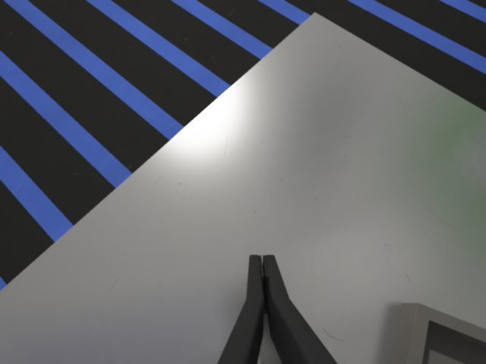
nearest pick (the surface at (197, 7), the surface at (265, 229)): the surface at (265, 229)
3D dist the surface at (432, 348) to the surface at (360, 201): 2.7 in
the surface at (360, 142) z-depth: 6.5 in
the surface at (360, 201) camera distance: 6.0 in
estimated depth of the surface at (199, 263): 5.6 in
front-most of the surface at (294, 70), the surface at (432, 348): the surface at (432, 348)
